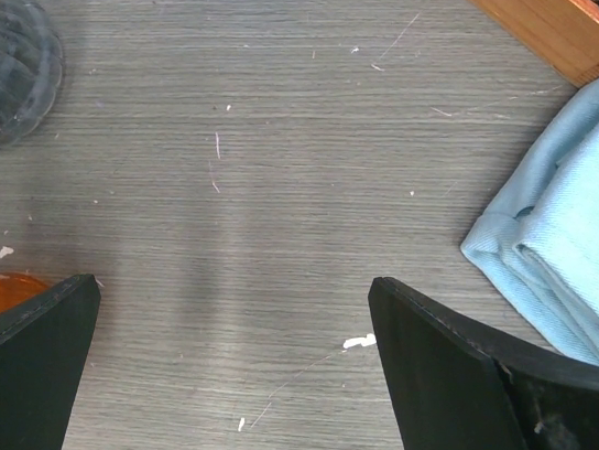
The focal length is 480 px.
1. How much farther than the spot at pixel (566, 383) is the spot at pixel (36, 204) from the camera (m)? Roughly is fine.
0.22 meters
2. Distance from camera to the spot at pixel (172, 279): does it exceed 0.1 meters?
Yes
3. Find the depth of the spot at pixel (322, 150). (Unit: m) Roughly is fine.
0.30 meters
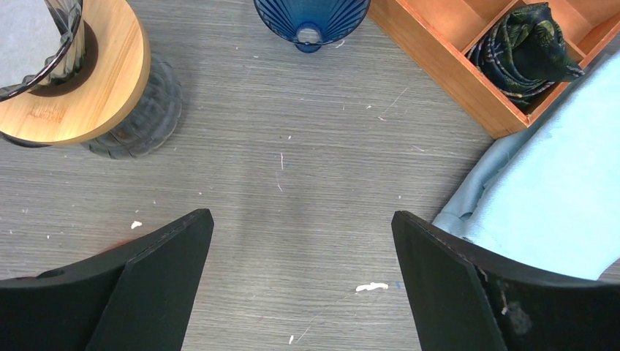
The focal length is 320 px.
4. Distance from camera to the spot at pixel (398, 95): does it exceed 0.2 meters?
Yes
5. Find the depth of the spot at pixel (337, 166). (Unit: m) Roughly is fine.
0.32 meters
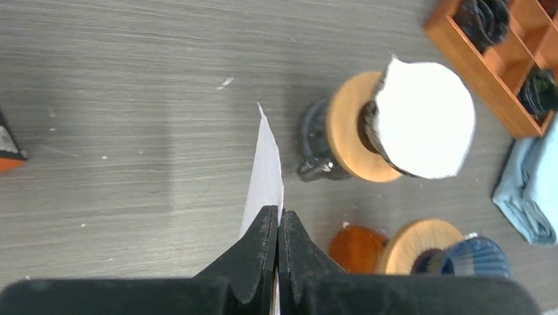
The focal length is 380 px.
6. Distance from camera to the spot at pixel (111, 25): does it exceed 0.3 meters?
Yes
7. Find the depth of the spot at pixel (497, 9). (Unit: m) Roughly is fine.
0.57 meters
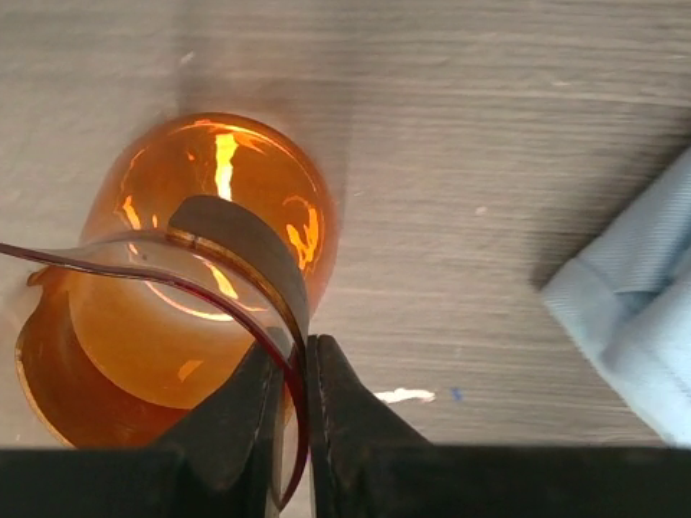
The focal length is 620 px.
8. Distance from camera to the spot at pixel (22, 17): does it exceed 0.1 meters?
Yes
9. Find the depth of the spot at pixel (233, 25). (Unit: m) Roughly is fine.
0.22 meters
